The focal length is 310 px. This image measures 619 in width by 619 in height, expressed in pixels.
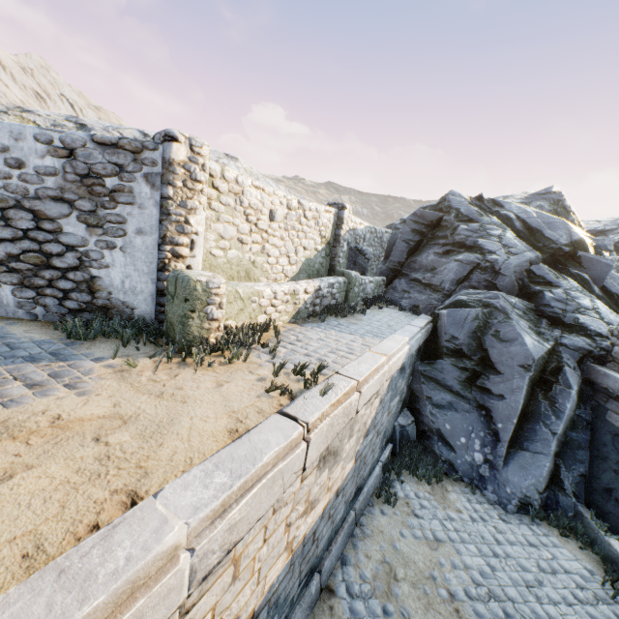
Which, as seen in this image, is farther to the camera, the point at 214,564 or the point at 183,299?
the point at 183,299

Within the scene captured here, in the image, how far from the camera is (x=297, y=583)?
4.11m

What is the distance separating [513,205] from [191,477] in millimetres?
13425

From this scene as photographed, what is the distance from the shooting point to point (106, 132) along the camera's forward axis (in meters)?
12.3

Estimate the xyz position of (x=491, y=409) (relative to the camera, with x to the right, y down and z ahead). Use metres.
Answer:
(4.67, 2.56, 7.93)

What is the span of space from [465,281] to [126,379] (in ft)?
31.2

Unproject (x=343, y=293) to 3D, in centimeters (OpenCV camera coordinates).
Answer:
(106, -49, 953)

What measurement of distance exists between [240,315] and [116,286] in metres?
2.03

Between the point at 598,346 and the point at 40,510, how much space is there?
10646 millimetres

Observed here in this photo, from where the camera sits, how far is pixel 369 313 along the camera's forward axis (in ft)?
31.7

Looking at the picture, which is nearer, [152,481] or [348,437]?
[152,481]

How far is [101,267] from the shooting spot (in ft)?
16.3

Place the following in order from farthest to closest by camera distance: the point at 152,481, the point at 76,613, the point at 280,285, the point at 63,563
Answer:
1. the point at 280,285
2. the point at 152,481
3. the point at 63,563
4. the point at 76,613

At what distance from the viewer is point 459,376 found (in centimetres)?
846

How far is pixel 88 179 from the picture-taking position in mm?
4664

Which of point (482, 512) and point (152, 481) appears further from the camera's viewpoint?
point (482, 512)

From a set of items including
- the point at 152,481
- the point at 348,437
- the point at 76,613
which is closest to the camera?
the point at 76,613

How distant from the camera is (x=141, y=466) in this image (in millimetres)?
2441

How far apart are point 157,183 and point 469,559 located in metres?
8.45

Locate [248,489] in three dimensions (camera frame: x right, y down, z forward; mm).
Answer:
(-474, 1393, 2391)

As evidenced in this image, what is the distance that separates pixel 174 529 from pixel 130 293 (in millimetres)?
4192

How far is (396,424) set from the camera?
827 cm

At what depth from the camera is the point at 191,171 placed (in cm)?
486
